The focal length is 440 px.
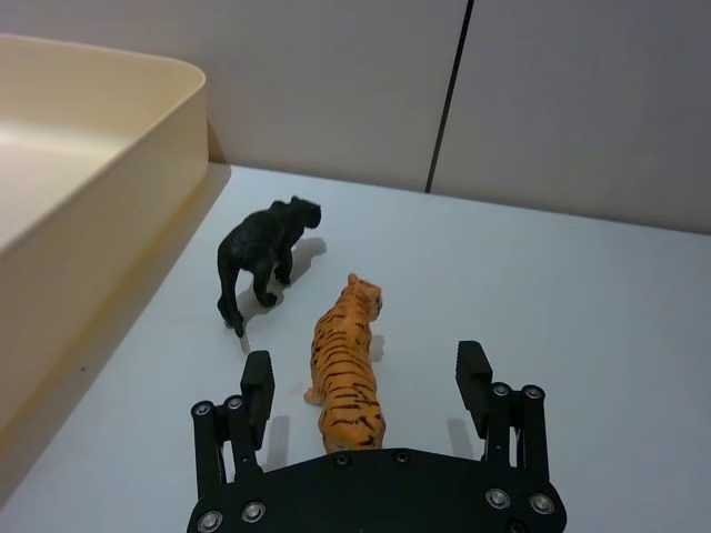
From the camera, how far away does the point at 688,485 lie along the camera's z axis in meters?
0.22

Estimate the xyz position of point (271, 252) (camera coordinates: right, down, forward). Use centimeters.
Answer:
(-4.8, -0.8, 24.3)

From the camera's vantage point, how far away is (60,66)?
0.35m

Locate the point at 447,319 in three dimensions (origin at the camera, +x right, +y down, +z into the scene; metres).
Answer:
(0.058, 0.034, 0.284)

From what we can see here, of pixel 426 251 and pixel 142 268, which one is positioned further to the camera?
pixel 426 251

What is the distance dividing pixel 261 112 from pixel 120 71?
0.11 metres

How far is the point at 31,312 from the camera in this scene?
0.595 ft

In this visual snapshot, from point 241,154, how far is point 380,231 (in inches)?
6.10

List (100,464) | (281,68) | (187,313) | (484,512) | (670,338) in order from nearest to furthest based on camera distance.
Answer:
(484,512), (100,464), (187,313), (670,338), (281,68)

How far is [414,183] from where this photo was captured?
400mm

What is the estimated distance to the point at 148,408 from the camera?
0.698 feet

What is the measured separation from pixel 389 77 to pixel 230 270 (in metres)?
0.21

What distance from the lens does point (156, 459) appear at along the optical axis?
0.19 meters

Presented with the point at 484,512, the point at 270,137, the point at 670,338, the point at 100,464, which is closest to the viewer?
the point at 484,512

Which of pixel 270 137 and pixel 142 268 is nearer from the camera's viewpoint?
pixel 142 268

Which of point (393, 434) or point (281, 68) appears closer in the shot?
point (393, 434)

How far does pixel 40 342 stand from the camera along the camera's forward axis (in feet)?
0.63

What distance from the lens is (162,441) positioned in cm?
20.0

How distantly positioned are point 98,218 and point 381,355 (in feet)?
0.54

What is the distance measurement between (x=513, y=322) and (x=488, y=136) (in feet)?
0.55

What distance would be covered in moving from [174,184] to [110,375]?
0.13 meters

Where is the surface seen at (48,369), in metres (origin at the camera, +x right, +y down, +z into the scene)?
(-0.146, 0.049, 0.204)

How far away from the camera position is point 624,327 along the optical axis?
0.979 ft
